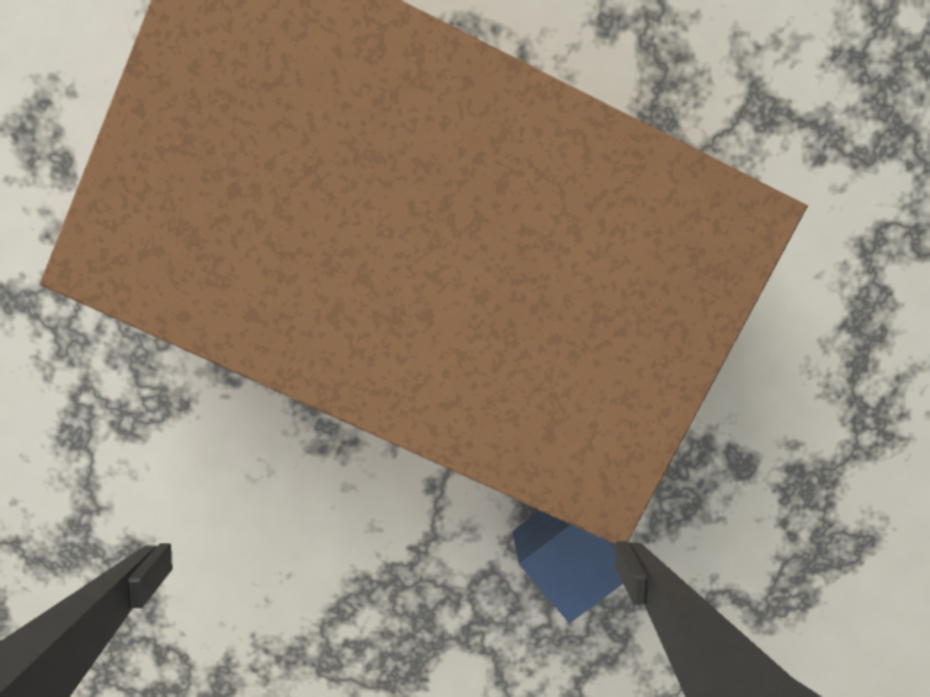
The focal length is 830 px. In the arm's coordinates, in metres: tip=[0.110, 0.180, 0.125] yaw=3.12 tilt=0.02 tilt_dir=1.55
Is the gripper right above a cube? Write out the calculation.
Cube: at (565, 564)
Spot straight below the gripper: (414, 429)
Error right in the image ≈ 0.052 m
Error up in the image ≈ -0.066 m
Image right, in the arm's axes = (cos(yaw), sin(yaw)) = (cos(3.12), sin(3.12)) = (-1.000, 0.022)
Image up, in the arm's axes = (-sin(yaw), cos(yaw)) = (-0.022, -1.000)
Move = error right × image right + error up × image up = 0.052 × (-1.000, 0.022) + (-0.066) × (-0.022, -1.000) = (-0.051, 0.067) m
Goal = tip + move = (0.110, 0.180) + (-0.051, 0.067) = (0.059, 0.247) m
Length of the move = √((-0.051)² + 0.067²) = 0.084 m
Lined up (within 0.02 m)? 0.084 ≥ 0.02, so no
